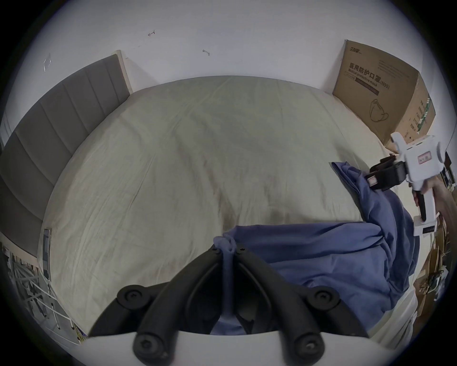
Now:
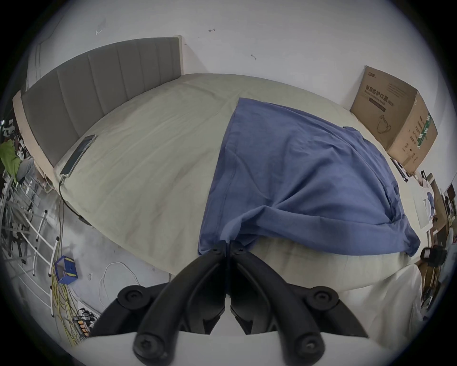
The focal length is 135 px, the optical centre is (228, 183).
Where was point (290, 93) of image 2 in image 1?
[256, 91]
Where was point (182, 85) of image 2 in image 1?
[118, 120]
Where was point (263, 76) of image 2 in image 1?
[222, 72]
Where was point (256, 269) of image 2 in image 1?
on the gripper
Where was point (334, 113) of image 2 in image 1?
[319, 109]
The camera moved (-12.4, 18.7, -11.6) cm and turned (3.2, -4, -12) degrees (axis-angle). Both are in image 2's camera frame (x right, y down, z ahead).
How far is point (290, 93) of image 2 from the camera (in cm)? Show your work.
Match in image 1: (256, 91)
Lens distortion: too large to triangulate
Estimated depth ≈ 59.1 cm
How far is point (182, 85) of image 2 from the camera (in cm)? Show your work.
Match in image 1: (118, 120)
Lens distortion: too large to triangulate
Estimated depth ≈ 56.0 cm
